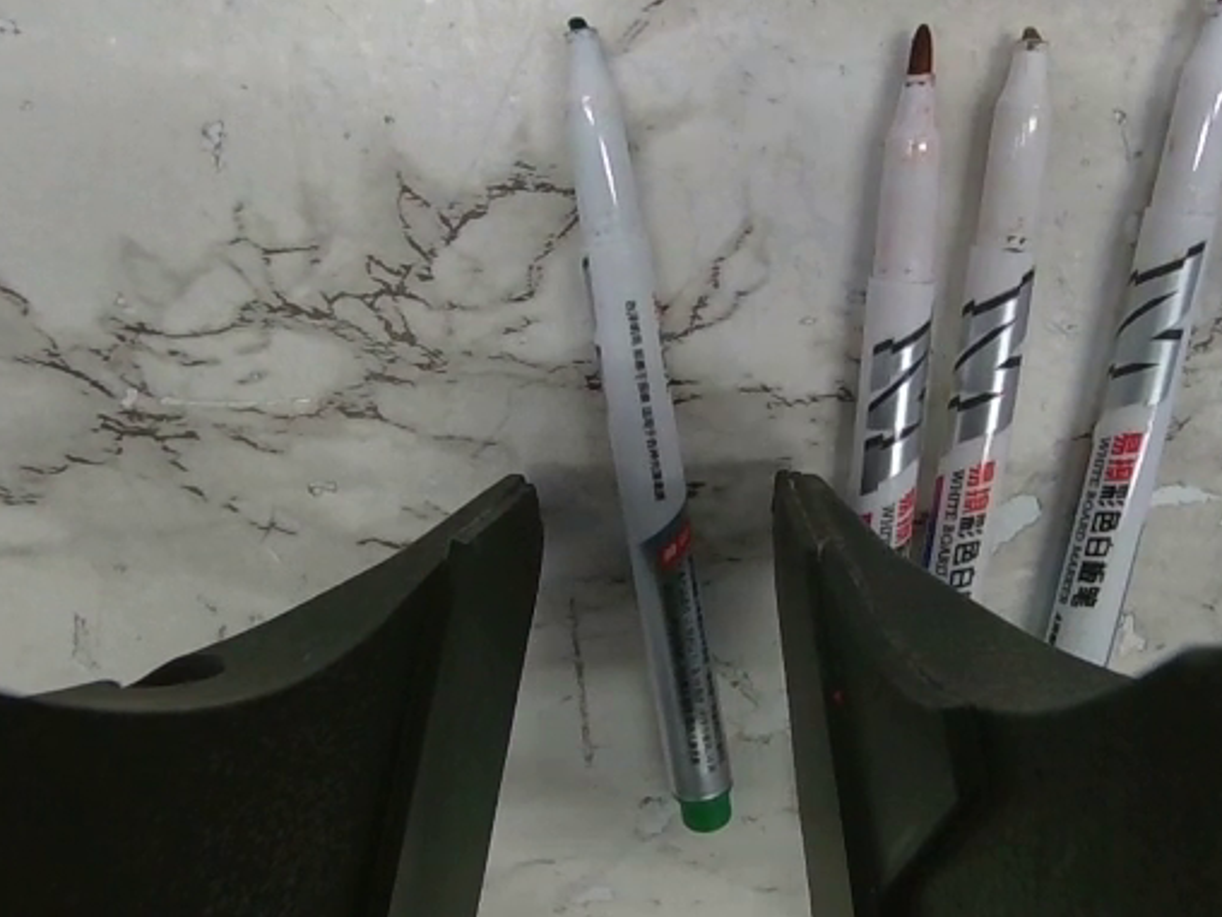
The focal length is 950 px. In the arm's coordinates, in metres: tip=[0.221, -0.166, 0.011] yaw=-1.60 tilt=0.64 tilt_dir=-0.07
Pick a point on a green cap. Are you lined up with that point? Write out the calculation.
Green cap: pixel (708, 814)
Where the gripper would land if it went straight down: (653, 493)
Offset right in the image ≈ 0.009 m
Offset up in the image ≈ -0.057 m
Image right, in the arm's axes = (cos(yaw), sin(yaw)) = (cos(-1.60), sin(-1.60)) = (-0.029, -1.000)
Image up, in the arm's axes = (-sin(yaw), cos(yaw)) = (1.000, -0.029)
Move = offset right × image right + offset up × image up = 0.009 × (-0.029, -1.000) + (-0.057) × (1.000, -0.029) = (-0.057, -0.007) m
New position = tip + move = (0.221, -0.166) + (-0.057, -0.007) = (0.164, -0.173) m
Distance to move = √((-0.057)² + (-0.007)²) = 0.057 m
Lined up (within 0.02 m)? 0.057 ≥ 0.02, so no
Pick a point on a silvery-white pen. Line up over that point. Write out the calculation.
Silvery-white pen: pixel (1184, 200)
Where the gripper would land if it went straight down: (653, 493)
Offset right in the image ≈ 0.078 m
Offset up in the image ≈ 0.045 m
Image right, in the arm's axes = (cos(yaw), sin(yaw)) = (cos(-1.60), sin(-1.60)) = (-0.029, -1.000)
Image up, in the arm's axes = (-sin(yaw), cos(yaw)) = (1.000, -0.029)
Move = offset right × image right + offset up × image up = 0.078 × (-0.029, -1.000) + 0.045 × (1.000, -0.029) = (0.043, -0.079) m
New position = tip + move = (0.221, -0.166) + (0.043, -0.079) = (0.264, -0.245) m
Distance to move = √(0.043² + (-0.079)²) = 0.090 m
Lined up already (within 0.02 m)? 0.090 ≥ 0.02, so no
